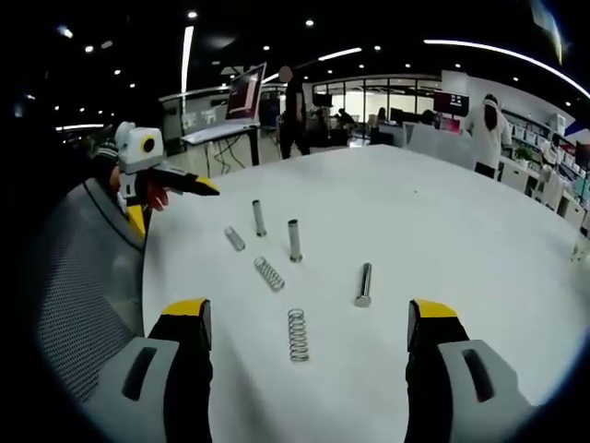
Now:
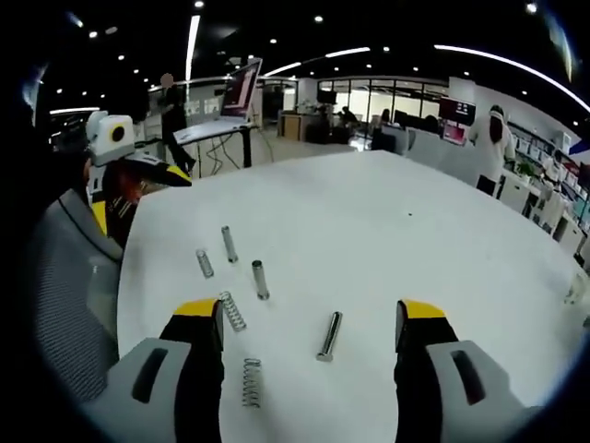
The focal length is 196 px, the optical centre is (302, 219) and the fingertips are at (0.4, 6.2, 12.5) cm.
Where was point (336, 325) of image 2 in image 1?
[367, 274]
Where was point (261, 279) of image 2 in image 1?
[296, 239]
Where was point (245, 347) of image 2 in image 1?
[286, 302]
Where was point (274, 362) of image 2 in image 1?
[316, 311]
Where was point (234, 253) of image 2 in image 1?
[263, 227]
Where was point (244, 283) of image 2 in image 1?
[275, 251]
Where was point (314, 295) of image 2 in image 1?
[342, 255]
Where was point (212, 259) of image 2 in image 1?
[242, 235]
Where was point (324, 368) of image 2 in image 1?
[364, 312]
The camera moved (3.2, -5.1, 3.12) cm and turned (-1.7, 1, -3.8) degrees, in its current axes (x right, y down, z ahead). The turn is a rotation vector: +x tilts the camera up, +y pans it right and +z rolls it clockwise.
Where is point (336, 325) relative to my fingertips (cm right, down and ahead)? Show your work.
Match in image 1: (367, 274)
Lens distortion: too large to triangulate
Depth ≈ 18.6 cm
Right of the camera ≈ 3.6 cm
Down from the camera ≈ 11.3 cm
From the fingertips = (right, down, depth) - fingertips = (3.6, 11.3, 18.6) - (0.4, 6.2, 12.5) = (3.2, 5.1, 6.1) cm
Between the fingers? no
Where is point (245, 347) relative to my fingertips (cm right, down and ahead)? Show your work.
Match in image 1: (286, 302)
Lens distortion: too large to triangulate
Depth ≈ 16.5 cm
Right of the camera ≈ -5.9 cm
Down from the camera ≈ 13.2 cm
From the fingertips = (right, down, depth) - fingertips = (-5.9, 13.2, 16.5) - (0.4, 6.2, 12.5) = (-6.3, 7.0, 4.0) cm
Between the fingers? no
